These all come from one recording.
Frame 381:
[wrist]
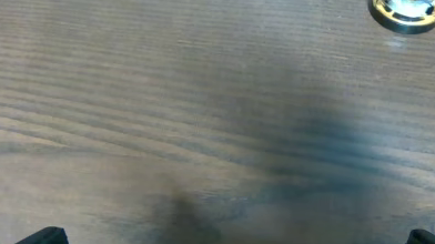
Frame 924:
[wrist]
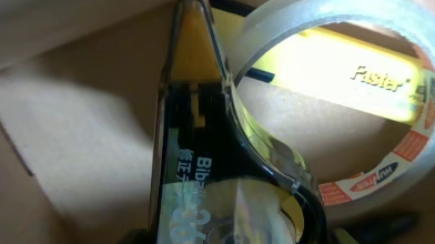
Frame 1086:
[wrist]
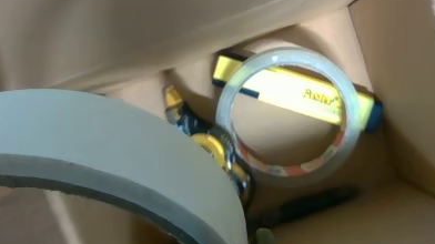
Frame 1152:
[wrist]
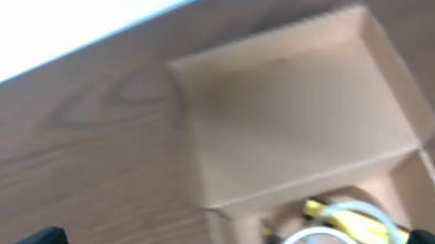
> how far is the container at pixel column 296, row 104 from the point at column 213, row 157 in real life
93 mm
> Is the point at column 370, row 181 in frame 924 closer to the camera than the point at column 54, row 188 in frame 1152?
yes
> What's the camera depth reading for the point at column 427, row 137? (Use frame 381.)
186 mm
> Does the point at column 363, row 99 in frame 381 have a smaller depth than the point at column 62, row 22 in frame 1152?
yes
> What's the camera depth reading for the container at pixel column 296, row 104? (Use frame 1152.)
337 mm
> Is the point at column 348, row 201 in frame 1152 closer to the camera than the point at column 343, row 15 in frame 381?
no
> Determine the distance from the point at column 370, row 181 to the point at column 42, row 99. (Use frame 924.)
134 mm
